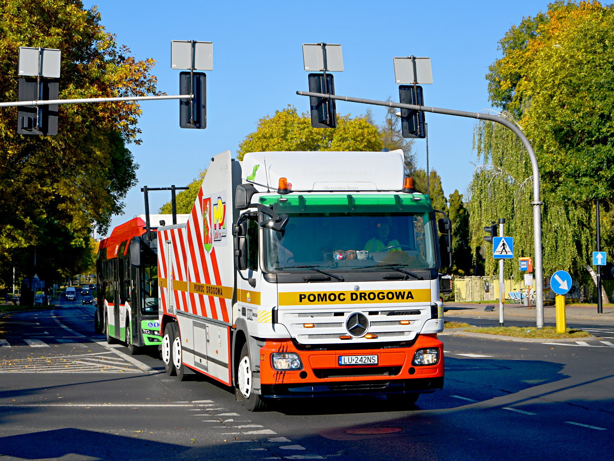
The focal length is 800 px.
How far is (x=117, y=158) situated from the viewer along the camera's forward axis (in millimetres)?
39398

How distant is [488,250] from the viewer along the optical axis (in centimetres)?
3701

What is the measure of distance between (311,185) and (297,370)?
2.42 meters

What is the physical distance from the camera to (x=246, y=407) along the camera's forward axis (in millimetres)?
10762

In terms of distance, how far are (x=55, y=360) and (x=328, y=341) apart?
1115 cm

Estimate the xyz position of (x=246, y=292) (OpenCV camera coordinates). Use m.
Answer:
(-0.77, 0.78, 10.11)

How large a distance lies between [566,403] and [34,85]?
10.9m

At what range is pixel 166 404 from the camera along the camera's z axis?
11304mm

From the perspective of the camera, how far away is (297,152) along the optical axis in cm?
1068

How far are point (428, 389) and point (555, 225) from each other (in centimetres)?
3157

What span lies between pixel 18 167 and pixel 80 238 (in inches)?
689

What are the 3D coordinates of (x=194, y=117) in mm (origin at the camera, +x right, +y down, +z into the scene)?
(-2228, -2232, 15912)

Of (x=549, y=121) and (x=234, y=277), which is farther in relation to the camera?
(x=549, y=121)

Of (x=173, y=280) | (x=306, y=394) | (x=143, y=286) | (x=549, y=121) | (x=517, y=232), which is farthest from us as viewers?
(x=517, y=232)

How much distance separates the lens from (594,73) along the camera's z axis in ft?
85.7

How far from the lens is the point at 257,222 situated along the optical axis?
31.9 ft

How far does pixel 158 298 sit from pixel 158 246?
6.27 feet

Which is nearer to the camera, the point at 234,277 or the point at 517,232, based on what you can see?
the point at 234,277

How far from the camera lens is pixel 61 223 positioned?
39011 millimetres

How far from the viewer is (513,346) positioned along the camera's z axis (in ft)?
67.1

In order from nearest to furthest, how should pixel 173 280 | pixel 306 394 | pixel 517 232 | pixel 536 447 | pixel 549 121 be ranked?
pixel 536 447 < pixel 306 394 < pixel 173 280 < pixel 549 121 < pixel 517 232

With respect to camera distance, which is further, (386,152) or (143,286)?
(143,286)

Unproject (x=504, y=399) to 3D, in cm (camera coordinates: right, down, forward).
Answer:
(276, 236, 1122)
